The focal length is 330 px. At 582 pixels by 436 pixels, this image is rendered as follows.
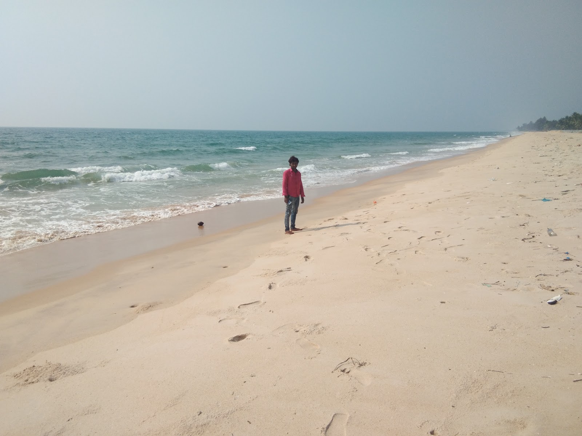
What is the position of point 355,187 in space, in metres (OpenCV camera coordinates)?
(2.58, -1.21, 13.23)

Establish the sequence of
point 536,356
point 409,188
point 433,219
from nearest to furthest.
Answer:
point 536,356 → point 433,219 → point 409,188

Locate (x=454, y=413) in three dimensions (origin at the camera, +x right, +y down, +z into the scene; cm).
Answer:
(94, 112, 190)

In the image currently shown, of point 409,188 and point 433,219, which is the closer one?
point 433,219

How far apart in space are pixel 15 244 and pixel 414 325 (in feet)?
24.3

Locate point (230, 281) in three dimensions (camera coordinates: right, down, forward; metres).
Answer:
(-0.80, 0.84, 4.41)

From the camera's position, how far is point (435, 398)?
2018mm

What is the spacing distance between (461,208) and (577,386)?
4914mm

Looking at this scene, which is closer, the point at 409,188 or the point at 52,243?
the point at 52,243

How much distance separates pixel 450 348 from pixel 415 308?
62 cm

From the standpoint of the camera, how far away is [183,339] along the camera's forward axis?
9.71ft

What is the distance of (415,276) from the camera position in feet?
12.3

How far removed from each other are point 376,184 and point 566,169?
603cm

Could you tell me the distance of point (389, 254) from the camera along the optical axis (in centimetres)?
452

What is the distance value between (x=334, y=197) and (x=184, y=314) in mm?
8393

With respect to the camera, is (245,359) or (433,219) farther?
(433,219)

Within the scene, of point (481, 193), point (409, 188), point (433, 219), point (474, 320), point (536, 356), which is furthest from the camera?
point (409, 188)

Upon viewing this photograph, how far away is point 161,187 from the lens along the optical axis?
1383cm

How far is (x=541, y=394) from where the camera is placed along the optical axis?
6.42ft

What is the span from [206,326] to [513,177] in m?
9.67

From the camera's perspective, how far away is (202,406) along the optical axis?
2.13 meters

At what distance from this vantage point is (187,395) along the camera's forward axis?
7.34 feet

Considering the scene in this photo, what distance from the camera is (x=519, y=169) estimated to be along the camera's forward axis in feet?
35.4
